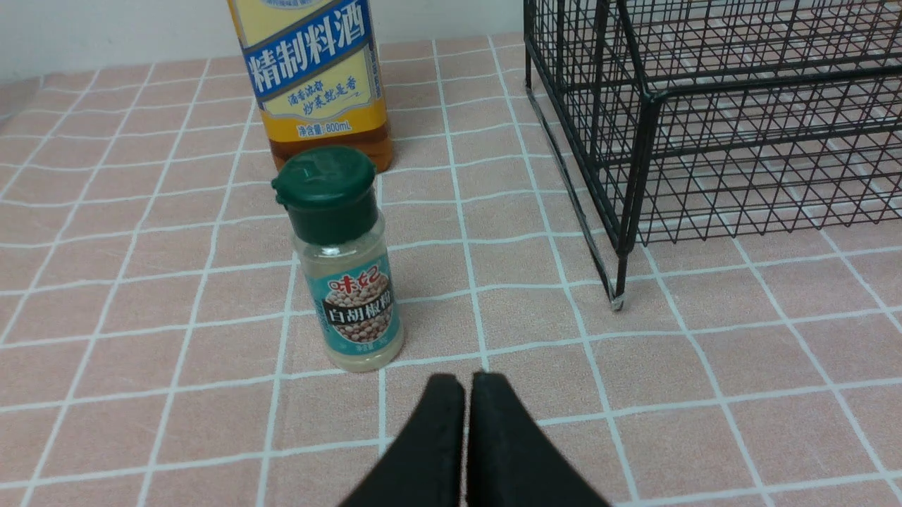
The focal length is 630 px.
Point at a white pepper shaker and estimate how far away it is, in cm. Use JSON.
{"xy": [345, 261], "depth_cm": 25.3}
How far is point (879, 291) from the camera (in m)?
0.316
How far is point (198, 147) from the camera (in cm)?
45.2
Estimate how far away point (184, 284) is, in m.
0.348
